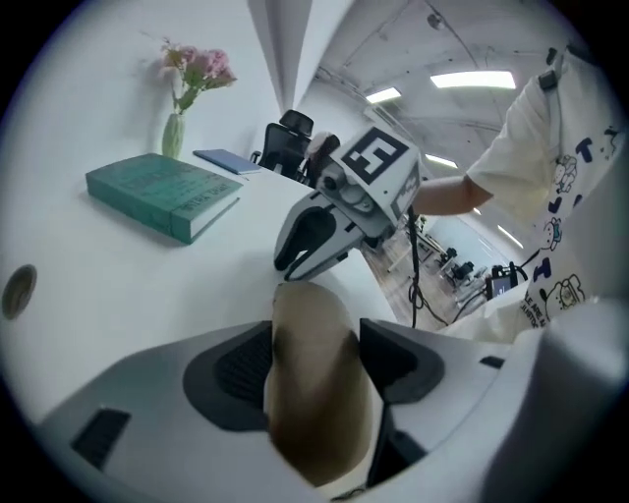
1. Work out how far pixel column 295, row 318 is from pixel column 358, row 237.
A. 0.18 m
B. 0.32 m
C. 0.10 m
C. 0.10 m
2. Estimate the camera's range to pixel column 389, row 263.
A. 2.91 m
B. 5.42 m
A. 2.91 m
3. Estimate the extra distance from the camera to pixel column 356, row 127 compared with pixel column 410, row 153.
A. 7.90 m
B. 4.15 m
B. 4.15 m
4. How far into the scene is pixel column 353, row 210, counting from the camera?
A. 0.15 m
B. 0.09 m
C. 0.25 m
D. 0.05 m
A. 0.15 m
